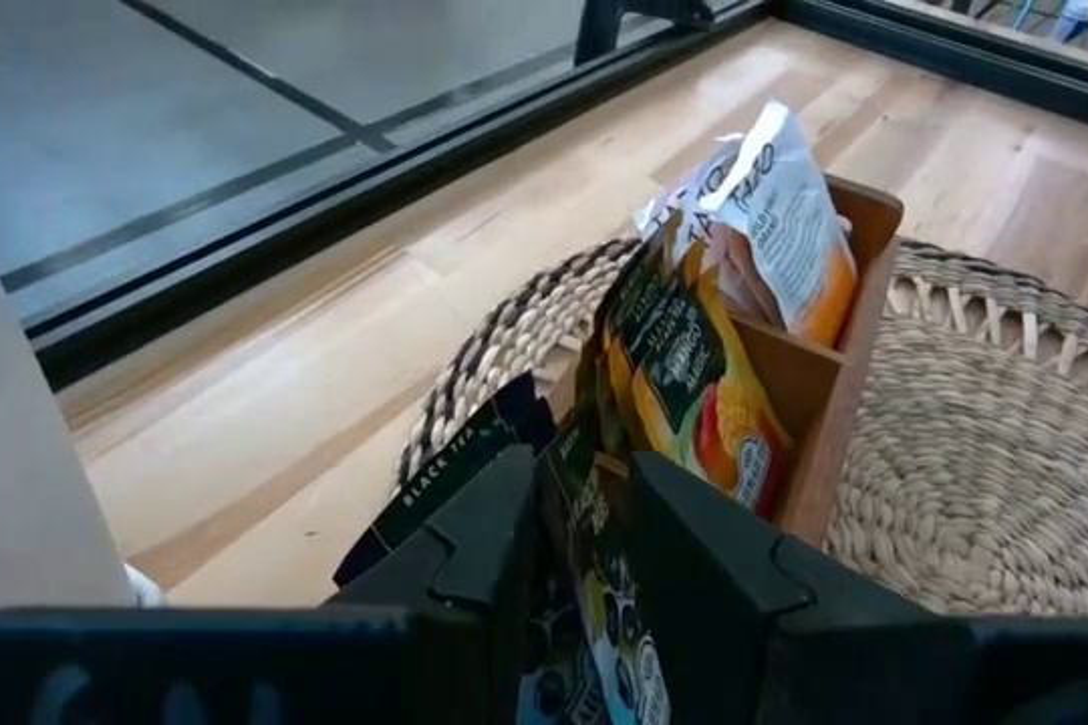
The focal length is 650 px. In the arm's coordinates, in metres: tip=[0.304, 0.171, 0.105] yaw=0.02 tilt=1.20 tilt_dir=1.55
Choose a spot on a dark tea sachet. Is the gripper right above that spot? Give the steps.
Dark tea sachet: pixel (589, 574)
Spot straight below the gripper: (574, 569)
Error right in the picture ≈ 0.003 m
Error up in the picture ≈ 0.000 m
Picture right, in the arm's axes = (cos(yaw), sin(yaw)) = (cos(0.02), sin(0.02)) = (1.000, 0.020)
Picture up, in the arm's axes = (-sin(yaw), cos(yaw)) = (-0.020, 1.000)
Move = error right * picture right + error up * picture up = 0.003 * (1.000, 0.020) + 0.000 * (-0.020, 1.000) = (0.003, 0.000) m
Goal = tip + move = (0.304, 0.171) + (0.003, 0.000) = (0.307, 0.171) m
Length of the move = sqrt(0.003^2 + 0.000^2) = 0.003 m
Lined up (within 0.02 m)? 0.003 < 0.02, so yes
